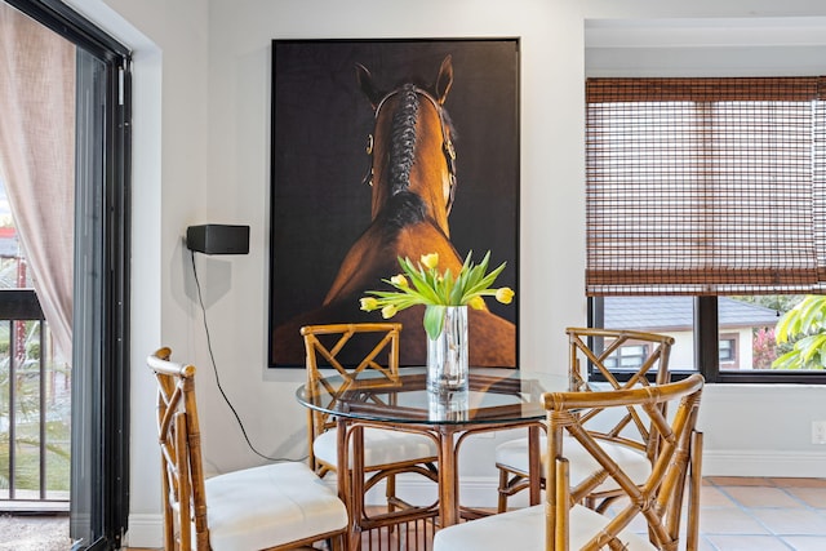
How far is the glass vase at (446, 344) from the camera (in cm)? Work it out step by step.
Edges: (448, 306), (448, 390)
Actual size: about 28.5 cm
Apparent size = 390 - 306 = 84 px
Focal length: about 630 px
Distance from the camera = focal length * actual size / apparent size = 630 * 28.5 / 84 = 213.8 cm
